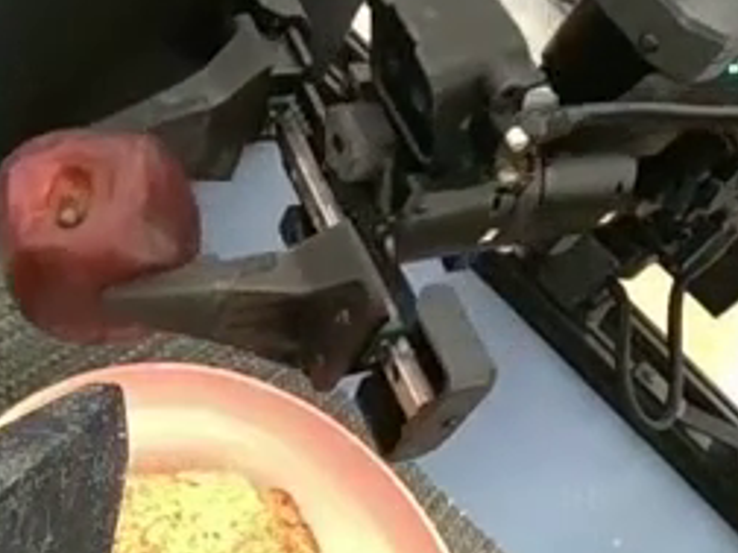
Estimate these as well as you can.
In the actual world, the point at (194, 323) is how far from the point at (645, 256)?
roughly 31.2 cm
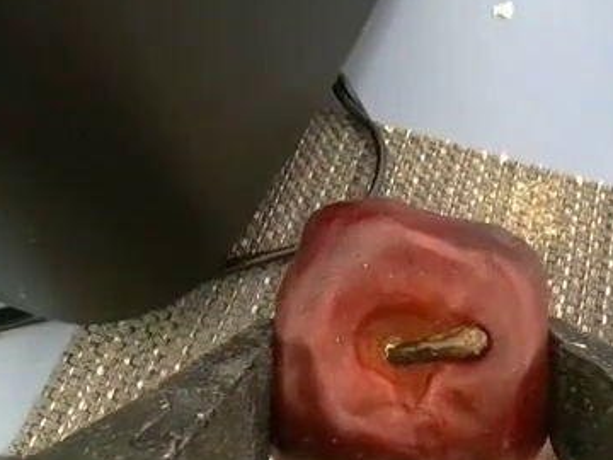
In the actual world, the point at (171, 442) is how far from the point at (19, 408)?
roughly 11.1 cm
